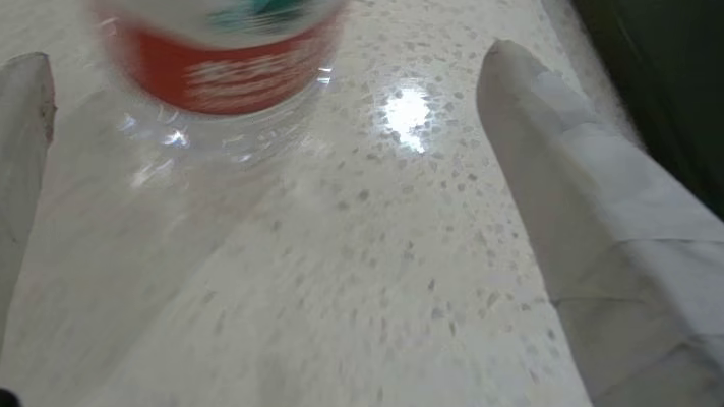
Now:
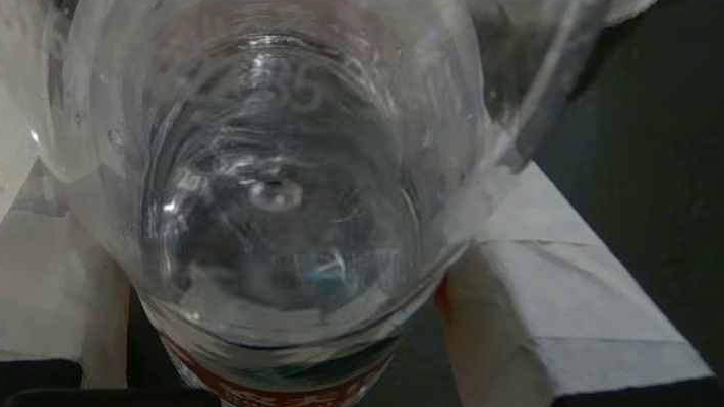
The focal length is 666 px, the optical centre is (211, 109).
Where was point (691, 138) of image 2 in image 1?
out of view
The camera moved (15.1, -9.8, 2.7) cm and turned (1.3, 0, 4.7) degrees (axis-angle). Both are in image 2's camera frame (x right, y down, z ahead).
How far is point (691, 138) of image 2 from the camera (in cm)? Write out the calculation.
Same point in image 1: out of view, so can't triangulate
Depth ≈ 24.3 cm
